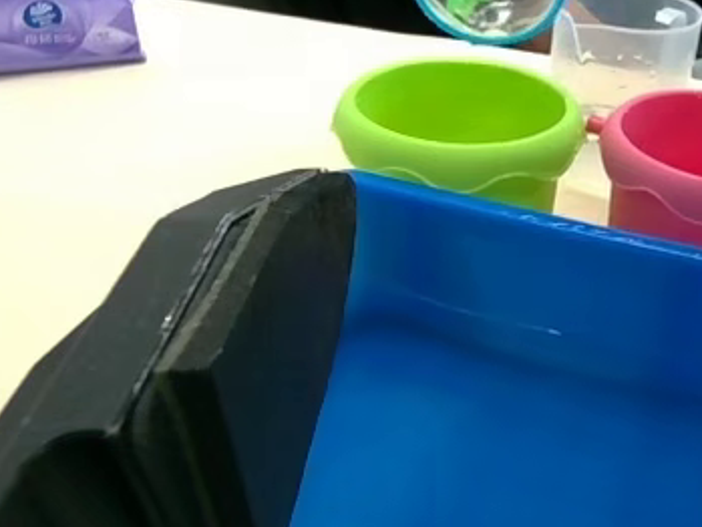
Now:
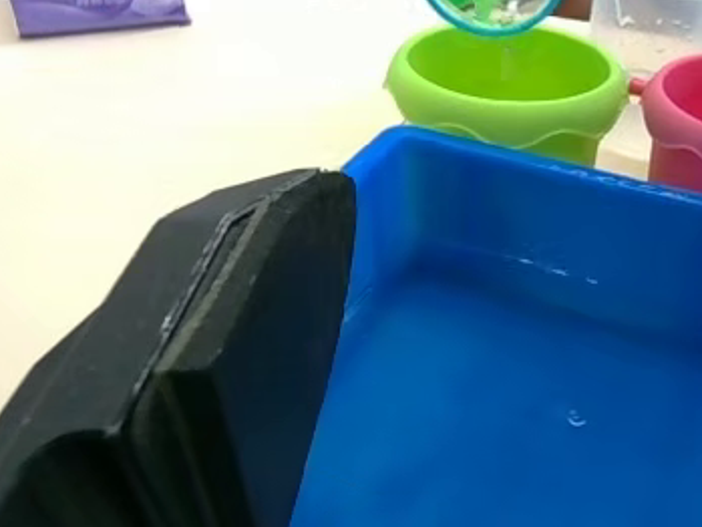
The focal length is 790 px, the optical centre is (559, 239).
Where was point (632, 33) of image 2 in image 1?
[593, 68]
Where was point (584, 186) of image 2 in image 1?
[538, 232]
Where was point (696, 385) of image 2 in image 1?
[656, 441]
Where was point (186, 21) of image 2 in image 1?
[140, 59]
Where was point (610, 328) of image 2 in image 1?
[567, 381]
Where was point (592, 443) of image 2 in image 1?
[544, 509]
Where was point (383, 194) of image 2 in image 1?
hidden
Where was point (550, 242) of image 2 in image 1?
[503, 291]
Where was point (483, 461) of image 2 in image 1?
out of view
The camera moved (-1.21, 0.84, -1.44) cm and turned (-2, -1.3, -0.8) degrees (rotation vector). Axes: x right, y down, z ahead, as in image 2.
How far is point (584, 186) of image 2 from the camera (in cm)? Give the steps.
In image 1: (538, 232)
Lens distortion: small
Without the rotation = (538, 232) rotated by (2, 1.3, 0.8) degrees = (556, 204)
Disparity in x = 556 - 584 = -28 px
Pixels from centre = 556 - 559 = -3 px
Depth = (focal length * move right - pixels from centre * move ahead) / disparity = (790 * (-1.21) - (-3) * (-1.44)) / (-28) = (-955.9 - 4.32) / (-28) = -960.22 / (-28) = 34.3 cm
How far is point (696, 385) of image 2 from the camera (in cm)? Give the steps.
In image 1: (656, 441)
Lens distortion: small
Without the rotation = (656, 441) rotated by (2, 1.3, 0.8) degrees = (671, 414)
Disparity in y = 414 - 385 = 29 px
Pixels from centre = 414 - 239 = 175 px
Depth = (focal length * move down - pixels from centre * move ahead) / disparity = (790 * 0.84 - 175 * (-1.44)) / 29 = (663.6 - (-252)) / 29 = 915.6 / 29 = 31.6 cm
